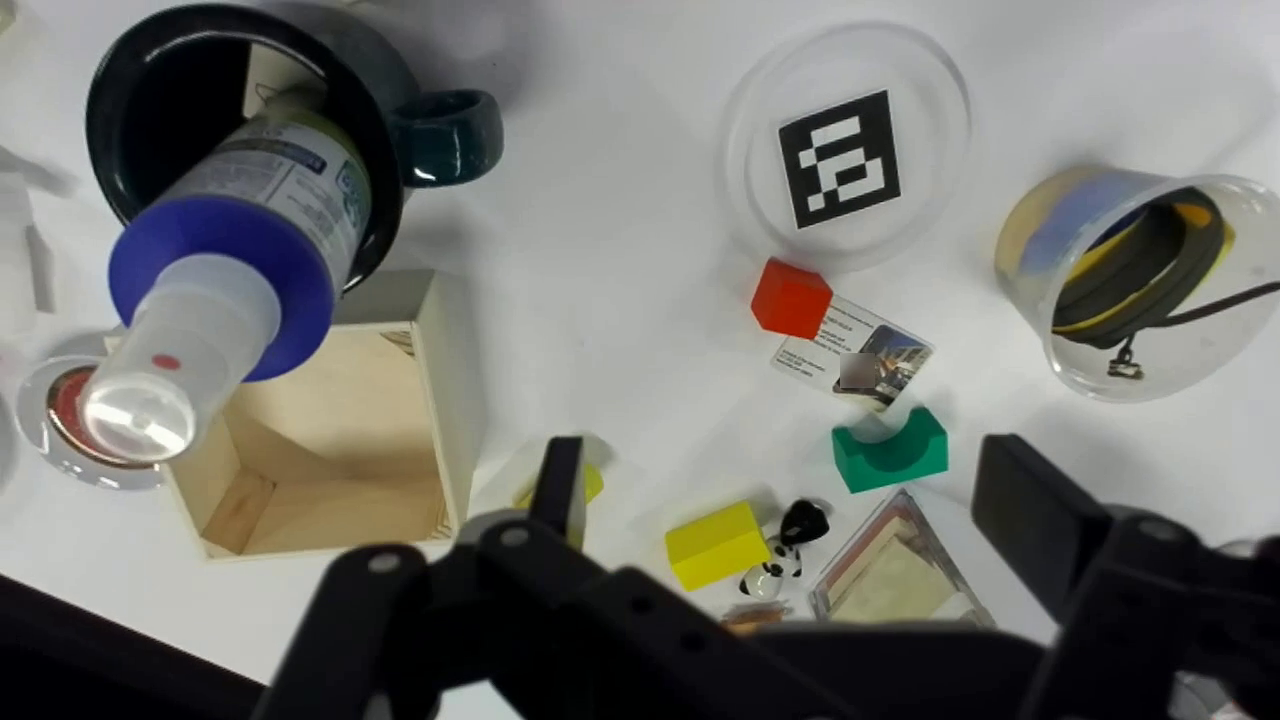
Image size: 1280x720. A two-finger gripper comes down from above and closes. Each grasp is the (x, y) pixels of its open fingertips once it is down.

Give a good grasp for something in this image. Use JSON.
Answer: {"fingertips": [[728, 263], [844, 317]]}

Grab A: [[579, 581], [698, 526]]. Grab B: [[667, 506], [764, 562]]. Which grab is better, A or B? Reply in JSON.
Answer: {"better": "B", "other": "finger_hits_object"}

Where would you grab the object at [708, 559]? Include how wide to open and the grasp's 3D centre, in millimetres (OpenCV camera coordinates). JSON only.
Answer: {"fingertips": [[656, 562], [776, 506]], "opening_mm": 89, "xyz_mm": [46, 111, 480]}

